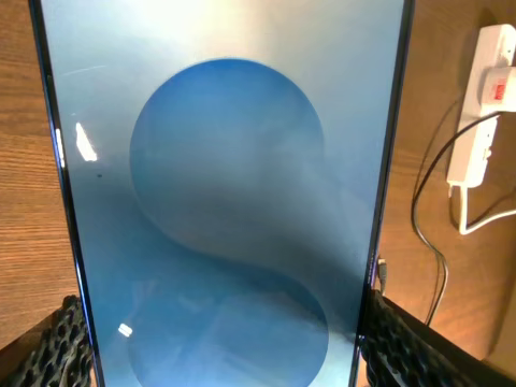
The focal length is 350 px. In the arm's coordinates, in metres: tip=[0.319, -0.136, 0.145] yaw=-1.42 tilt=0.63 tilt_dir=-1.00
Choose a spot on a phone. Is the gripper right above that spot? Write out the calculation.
Phone: at (223, 98)
Spot straight below the gripper: (228, 317)
Offset right in the picture ≈ -0.006 m
Offset up in the picture ≈ 0.058 m
Picture right, in the arm's axes = (cos(yaw), sin(yaw)) = (cos(-1.42), sin(-1.42)) = (0.150, -0.989)
Picture up, in the arm's axes = (-sin(yaw), cos(yaw)) = (0.989, 0.150)
Move = offset right * picture right + offset up * picture up = -0.006 * (0.150, -0.989) + 0.058 * (0.989, 0.150) = (0.056, 0.015) m
New position = tip + move = (0.319, -0.136) + (0.056, 0.015) = (0.375, -0.121) m
Length of the move = sqrt(0.056^2 + 0.015^2) = 0.058 m
Lined up (within 0.02 m)? 0.058 >= 0.02, so no
